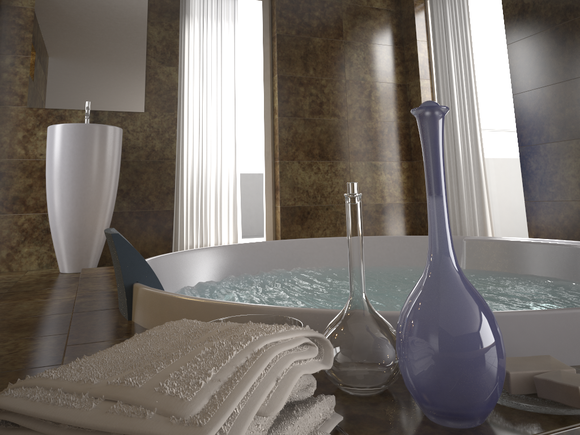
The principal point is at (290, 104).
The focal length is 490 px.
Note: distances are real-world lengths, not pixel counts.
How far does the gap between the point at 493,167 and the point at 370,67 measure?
1341mm

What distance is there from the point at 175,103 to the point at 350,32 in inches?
66.9

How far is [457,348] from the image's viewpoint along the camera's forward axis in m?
0.58

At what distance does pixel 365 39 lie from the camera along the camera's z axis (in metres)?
4.44

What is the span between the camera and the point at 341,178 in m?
4.09

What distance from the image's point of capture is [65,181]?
2.96 metres

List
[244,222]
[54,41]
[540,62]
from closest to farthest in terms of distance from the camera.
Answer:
[540,62] < [54,41] < [244,222]

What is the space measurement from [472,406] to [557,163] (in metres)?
2.81

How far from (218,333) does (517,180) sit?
3996mm

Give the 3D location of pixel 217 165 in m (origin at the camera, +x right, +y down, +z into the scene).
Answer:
(-0.55, 0.46, 3.69)

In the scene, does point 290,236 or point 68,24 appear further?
point 290,236

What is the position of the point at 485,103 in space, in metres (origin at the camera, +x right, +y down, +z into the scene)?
(1.69, -0.01, 4.25)

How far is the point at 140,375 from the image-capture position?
1.56ft

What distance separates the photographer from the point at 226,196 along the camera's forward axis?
12.1ft

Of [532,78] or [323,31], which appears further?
[323,31]

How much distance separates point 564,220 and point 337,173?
170 cm

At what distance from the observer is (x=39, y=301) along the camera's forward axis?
83.5 inches

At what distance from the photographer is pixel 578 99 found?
9.48 ft

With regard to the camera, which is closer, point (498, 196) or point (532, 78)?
point (532, 78)

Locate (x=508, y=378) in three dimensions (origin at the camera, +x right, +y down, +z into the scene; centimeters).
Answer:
(30, 37, 67)

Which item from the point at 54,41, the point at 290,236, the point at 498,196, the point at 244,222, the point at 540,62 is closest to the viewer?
the point at 540,62

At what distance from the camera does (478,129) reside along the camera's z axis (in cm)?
361

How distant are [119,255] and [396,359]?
77 cm
